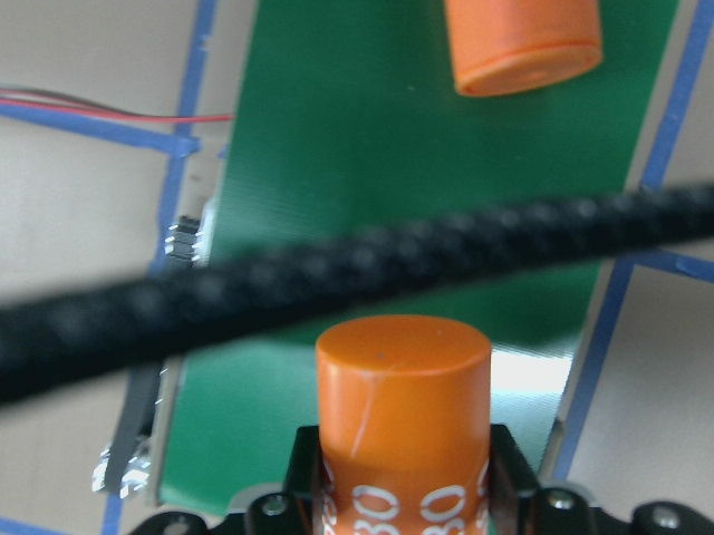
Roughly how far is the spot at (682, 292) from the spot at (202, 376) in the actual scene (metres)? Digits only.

0.238

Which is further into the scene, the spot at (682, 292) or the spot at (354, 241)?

spot at (682, 292)

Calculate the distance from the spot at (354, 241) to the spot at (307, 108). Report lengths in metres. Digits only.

0.053

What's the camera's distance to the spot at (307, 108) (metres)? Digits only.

0.194

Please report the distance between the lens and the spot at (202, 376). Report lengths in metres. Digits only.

0.212

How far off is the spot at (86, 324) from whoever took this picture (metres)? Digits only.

0.141

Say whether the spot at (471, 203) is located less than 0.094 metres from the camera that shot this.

No

